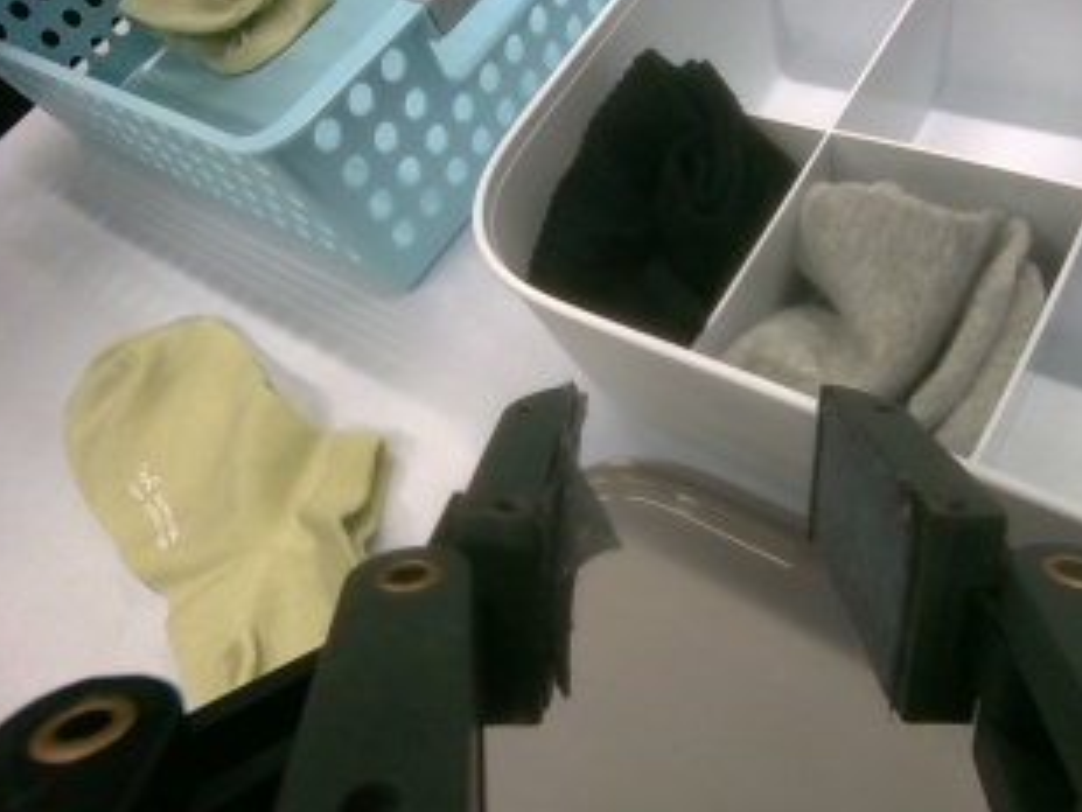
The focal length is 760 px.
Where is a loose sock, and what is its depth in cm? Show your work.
Pixel: (187, 463)
Endpoints: (116, 546), (340, 430)
Span in the image = sqrt((340 - 116)**2 + (546 - 430)**2) = 252 px
Physical span ~ 8.8 cm
Depth = focal length * physical span / span in the image = 760 * 8.8 / 252 = 26.5 cm
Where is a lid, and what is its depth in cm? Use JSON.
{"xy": [712, 673], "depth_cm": 18.6}
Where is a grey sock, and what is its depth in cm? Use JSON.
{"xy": [894, 292], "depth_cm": 15.3}
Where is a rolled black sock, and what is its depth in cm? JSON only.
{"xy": [660, 176], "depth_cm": 18.2}
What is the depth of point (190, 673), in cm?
22.8
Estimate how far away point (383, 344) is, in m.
0.271
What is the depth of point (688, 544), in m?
0.202
